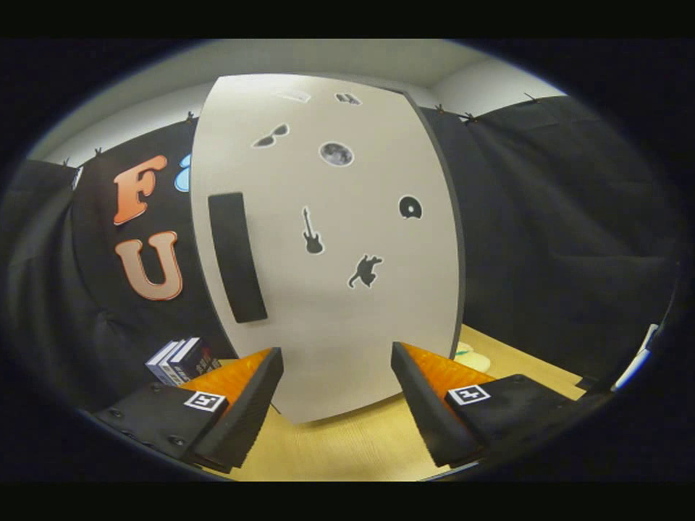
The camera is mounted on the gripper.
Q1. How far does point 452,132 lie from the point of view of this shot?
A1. 91.4 centimeters.

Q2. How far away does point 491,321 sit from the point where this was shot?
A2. 102.5 centimeters.

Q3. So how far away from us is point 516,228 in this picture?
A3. 92.3 centimeters.

